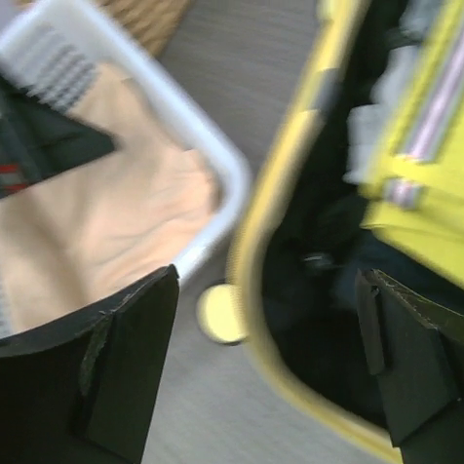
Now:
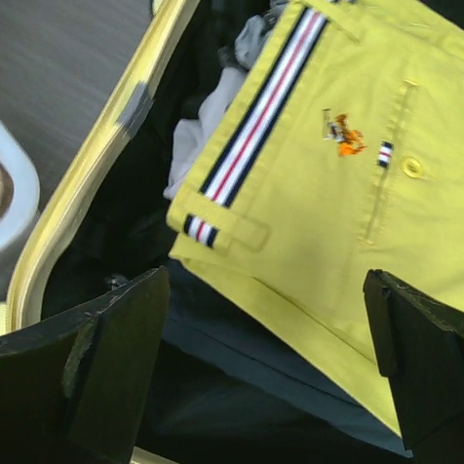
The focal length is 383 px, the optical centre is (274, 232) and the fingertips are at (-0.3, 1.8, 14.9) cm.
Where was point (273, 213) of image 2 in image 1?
out of view
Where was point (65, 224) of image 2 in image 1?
[274, 204]
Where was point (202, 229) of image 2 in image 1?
[409, 190]
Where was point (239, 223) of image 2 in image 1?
[449, 179]
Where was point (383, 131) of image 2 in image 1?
out of view
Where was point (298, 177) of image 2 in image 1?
out of view
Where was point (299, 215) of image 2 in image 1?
out of view
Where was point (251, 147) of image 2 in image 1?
[452, 102]
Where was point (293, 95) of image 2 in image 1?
out of view
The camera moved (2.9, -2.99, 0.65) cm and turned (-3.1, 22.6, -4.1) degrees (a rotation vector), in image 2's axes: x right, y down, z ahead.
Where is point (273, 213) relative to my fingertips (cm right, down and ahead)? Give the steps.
Same point in image 1: out of view, so can't triangulate
Depth by eye ≈ 20.8 cm
Right of the camera = (x - centre x) · depth / focal length = (273 - 274) · 20.8 / 383 = -0.1 cm
Down from the camera = (y - centre y) · depth / focal length = (213 - 232) · 20.8 / 383 = -1.0 cm
From the fingertips = (right, down, depth) - fingertips = (-0.1, -1.0, 20.8) - (-0.3, 1.8, 14.9) = (0.2, -2.8, 5.9) cm
Would the fingertips close on that exact spot? no
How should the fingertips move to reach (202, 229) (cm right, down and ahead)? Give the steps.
Same point in image 1: (409, 190)
Lens distortion: small
Without the rotation = (409, 190) rotated by (3.1, -22.6, 4.1) degrees = (256, 176)
Disparity in x = 256 - 202 = 54 px
Pixels from centre = 256 - 274 = -18 px
Depth = (focal length · move right - pixels from centre · move ahead) / disparity = (383 · 2.9 - (-18) · 0.65) / 54 = (1110.7 - (-11.7)) / 54 = 1122.4 / 54 = 20.8 cm
Right of the camera = (x - centre x) · depth / focal length = (202 - 274) · 20.8 / 383 = -3.9 cm
Down from the camera = (y - centre y) · depth / focal length = (229 - 232) · 20.8 / 383 = -0.2 cm
From the fingertips = (right, down, depth) - fingertips = (-3.9, -0.2, 20.8) - (-0.3, 1.8, 14.9) = (-3.6, -2.0, 5.9) cm
Would the fingertips close on that exact spot? no
